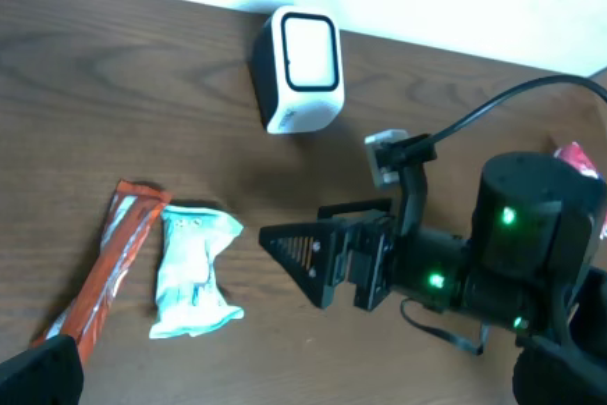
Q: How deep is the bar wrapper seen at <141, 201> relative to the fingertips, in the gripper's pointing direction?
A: 302 mm
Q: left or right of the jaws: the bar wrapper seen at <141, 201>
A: left
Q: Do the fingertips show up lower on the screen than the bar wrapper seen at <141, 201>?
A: yes
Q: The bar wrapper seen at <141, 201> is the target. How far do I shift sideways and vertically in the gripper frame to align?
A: 143 mm to the left; 111 mm down
